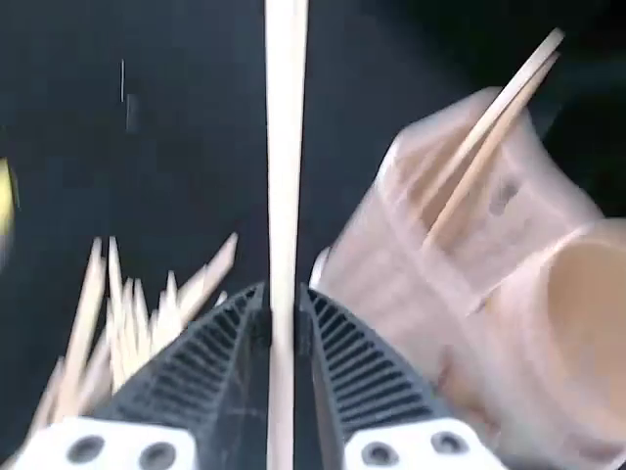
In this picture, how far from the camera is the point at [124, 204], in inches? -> I'd estimate 12.3 inches.
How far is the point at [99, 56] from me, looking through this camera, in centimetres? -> Depth: 34.3 centimetres.
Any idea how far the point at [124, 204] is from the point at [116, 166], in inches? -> They're about 1.2 inches apart.
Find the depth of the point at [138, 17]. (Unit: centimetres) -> 35.8 centimetres from the camera.
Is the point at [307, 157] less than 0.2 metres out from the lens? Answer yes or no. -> no
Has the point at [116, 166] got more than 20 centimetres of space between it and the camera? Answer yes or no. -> yes
